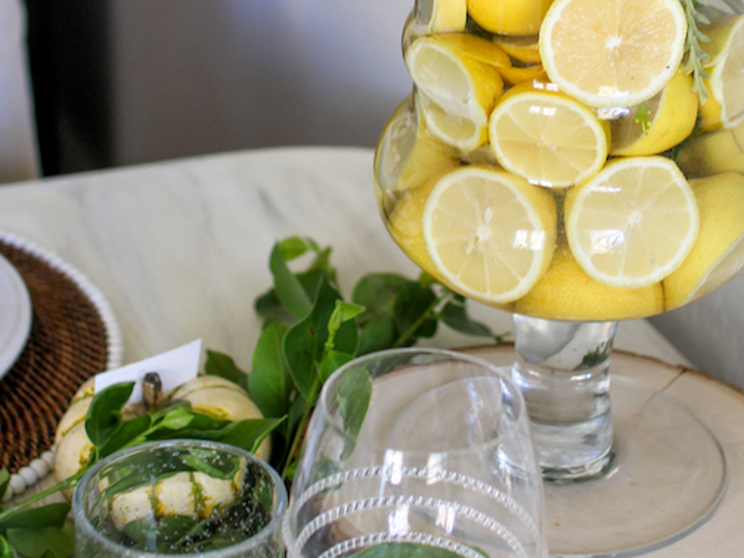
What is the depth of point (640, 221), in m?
0.62
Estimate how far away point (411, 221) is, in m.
0.68
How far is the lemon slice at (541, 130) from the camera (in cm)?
61.3
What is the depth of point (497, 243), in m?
0.63
